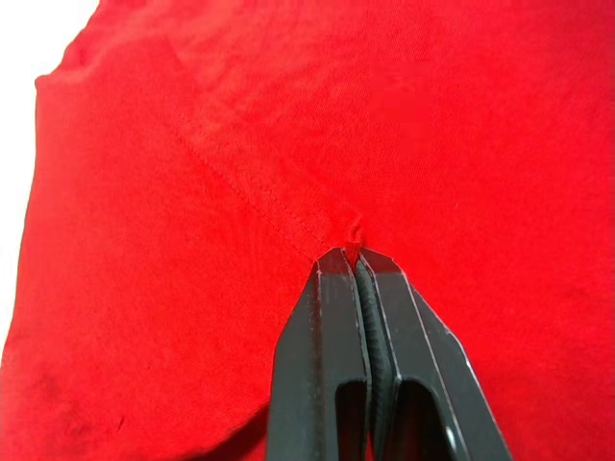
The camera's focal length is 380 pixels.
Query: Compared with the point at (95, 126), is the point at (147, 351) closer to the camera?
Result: Yes
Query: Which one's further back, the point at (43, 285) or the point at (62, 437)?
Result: The point at (43, 285)
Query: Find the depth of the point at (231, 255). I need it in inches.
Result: 4.6 inches
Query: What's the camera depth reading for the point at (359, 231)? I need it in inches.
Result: 4.4 inches
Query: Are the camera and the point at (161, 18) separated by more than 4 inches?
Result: Yes
